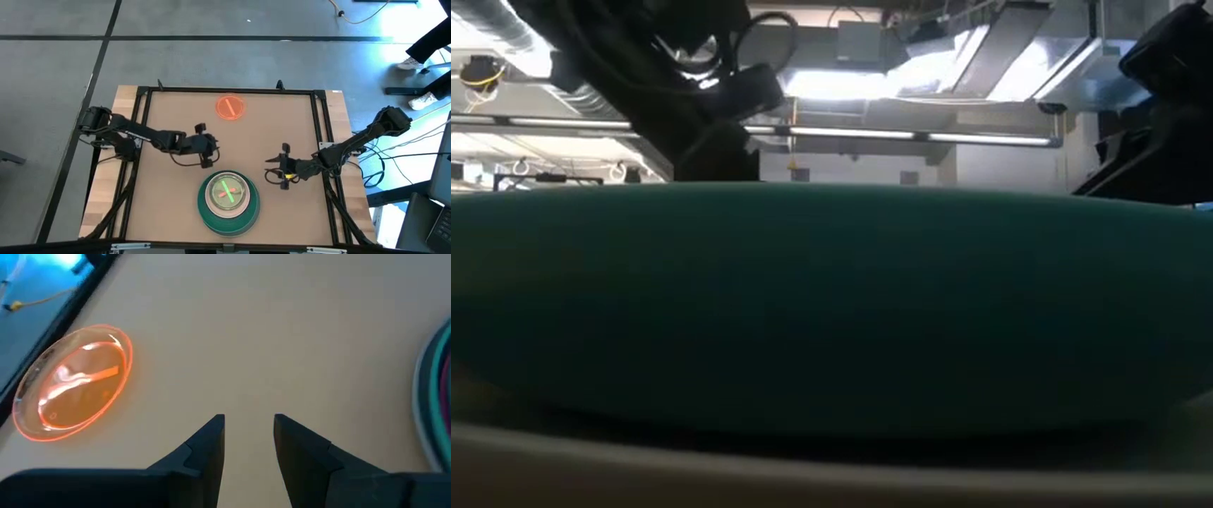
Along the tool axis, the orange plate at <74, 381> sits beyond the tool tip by 176 mm.
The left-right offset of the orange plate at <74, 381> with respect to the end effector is 207 mm left.
